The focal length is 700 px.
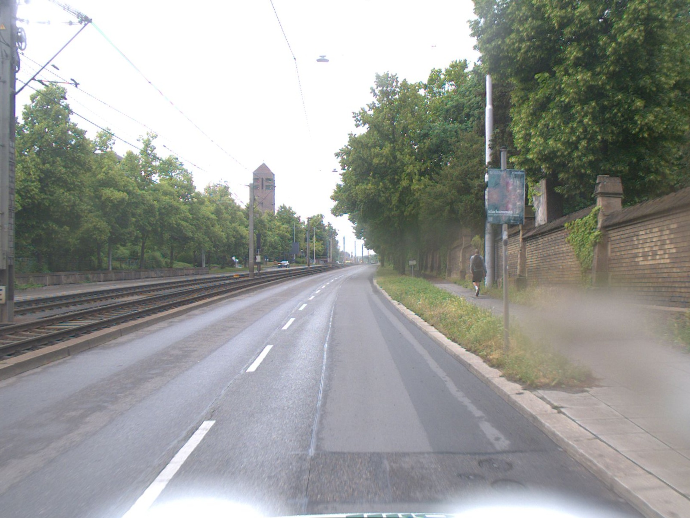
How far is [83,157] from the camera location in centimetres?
4845

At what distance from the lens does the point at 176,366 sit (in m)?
10.7

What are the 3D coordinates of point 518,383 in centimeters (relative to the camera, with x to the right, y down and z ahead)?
(210, 143, 837)

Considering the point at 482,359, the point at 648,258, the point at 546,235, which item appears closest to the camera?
the point at 482,359

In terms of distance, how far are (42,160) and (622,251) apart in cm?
4224

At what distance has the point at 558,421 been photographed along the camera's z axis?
6.38 metres

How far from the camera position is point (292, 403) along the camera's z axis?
789 cm

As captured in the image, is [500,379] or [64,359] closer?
[500,379]

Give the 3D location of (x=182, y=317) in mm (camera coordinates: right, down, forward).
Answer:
(-4424, 1525, 19148)

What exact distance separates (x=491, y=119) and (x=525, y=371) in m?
22.8

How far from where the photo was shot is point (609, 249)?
1513cm

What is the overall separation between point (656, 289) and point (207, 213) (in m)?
70.3

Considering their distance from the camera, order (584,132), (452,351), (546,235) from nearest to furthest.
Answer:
(452,351) < (584,132) < (546,235)

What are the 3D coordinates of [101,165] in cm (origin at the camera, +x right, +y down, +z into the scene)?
(-1995, -730, 5770)

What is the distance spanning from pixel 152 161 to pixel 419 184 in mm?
28678

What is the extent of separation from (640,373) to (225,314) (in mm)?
14133

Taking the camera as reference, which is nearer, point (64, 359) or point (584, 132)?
point (64, 359)

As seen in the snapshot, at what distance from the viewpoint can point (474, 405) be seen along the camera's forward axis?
7.62m

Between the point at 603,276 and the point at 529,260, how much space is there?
8424mm

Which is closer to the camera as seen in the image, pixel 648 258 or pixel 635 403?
pixel 635 403

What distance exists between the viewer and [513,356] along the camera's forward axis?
9819 mm

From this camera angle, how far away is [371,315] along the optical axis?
68.6 feet

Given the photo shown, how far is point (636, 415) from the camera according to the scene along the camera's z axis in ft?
21.3
